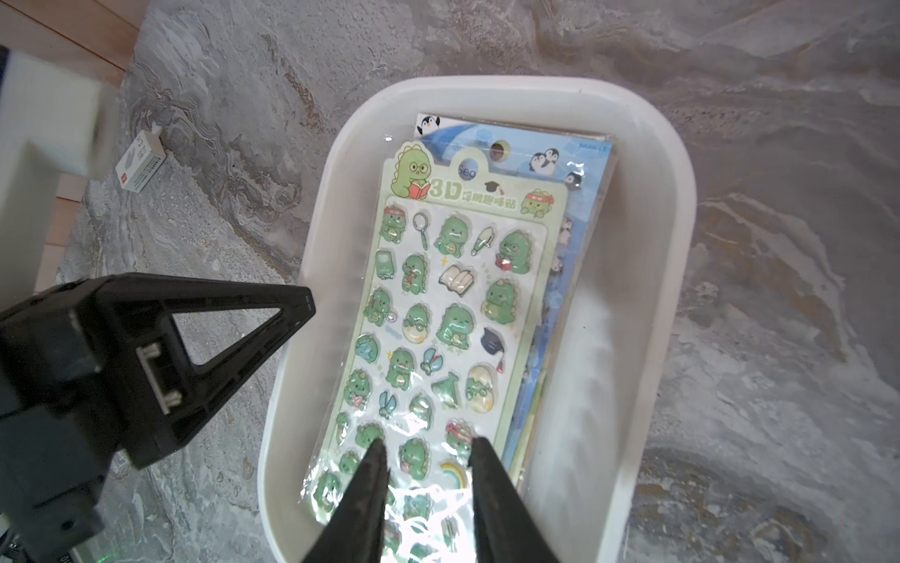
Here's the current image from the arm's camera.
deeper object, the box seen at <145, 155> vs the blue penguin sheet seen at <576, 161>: The box.
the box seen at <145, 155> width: 3.7 cm.
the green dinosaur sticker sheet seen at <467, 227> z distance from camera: 15.9 cm.
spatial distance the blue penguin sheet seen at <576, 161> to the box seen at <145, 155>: 41.6 cm.
